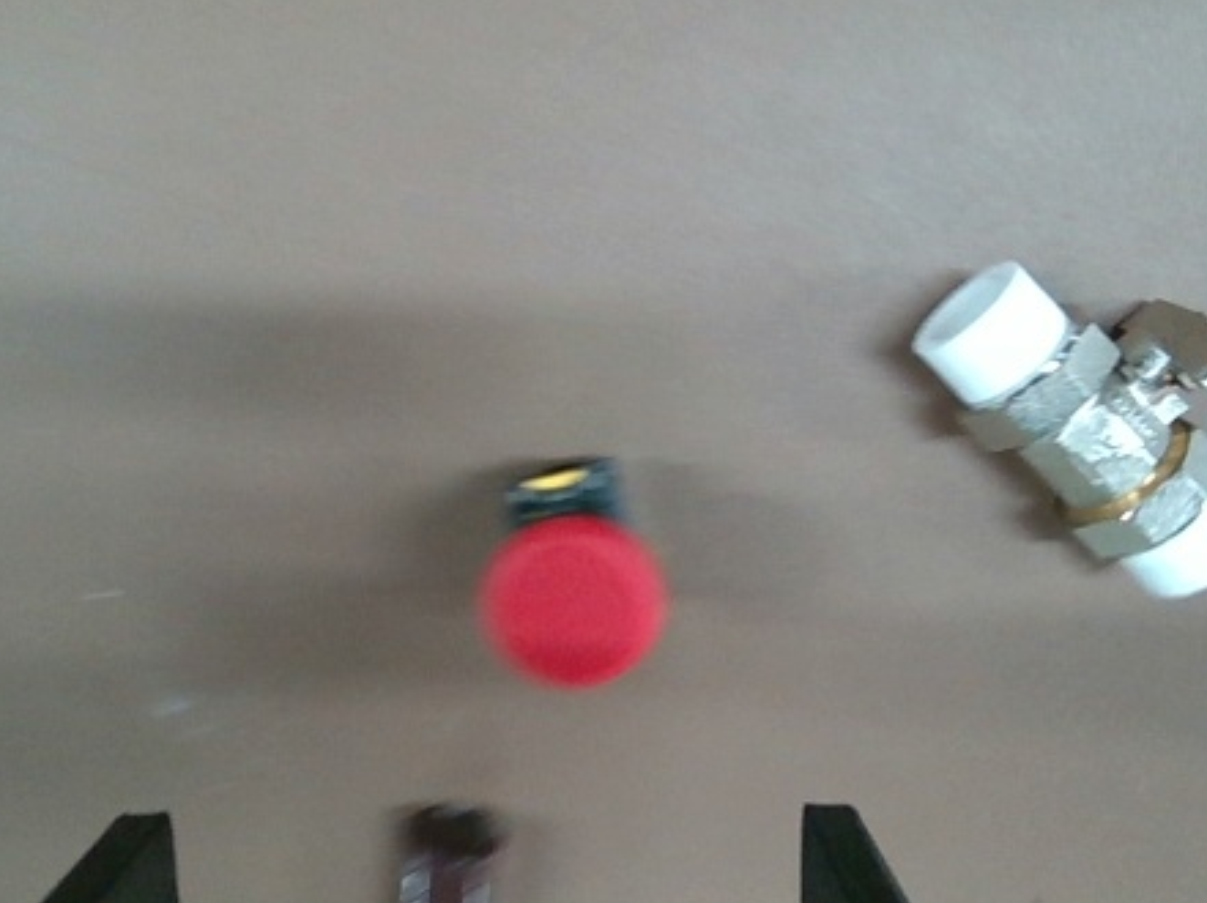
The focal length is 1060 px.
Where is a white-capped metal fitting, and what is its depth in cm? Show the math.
Pixel: (1085, 436)
Edges: (1042, 481), (1203, 317)
Size in the image = √((1203 − 1042)² + (481 − 317)²) = 230 px
True size ≈ 5.5 cm
Distance = focal length × true size ÷ size in the image = 1060 × 5.5 ÷ 230 = 25.3 cm
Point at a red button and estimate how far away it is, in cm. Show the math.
Pixel: (573, 595)
Edges: (480, 602), (666, 602)
Size in the image = 666 − 480 = 186 px
True size ≈ 4.0 cm
Distance = focal length × true size ÷ size in the image = 1060 × 4.0 ÷ 186 = 22.8 cm
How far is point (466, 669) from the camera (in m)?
0.309
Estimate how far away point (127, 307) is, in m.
0.291
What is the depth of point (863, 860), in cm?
13.1
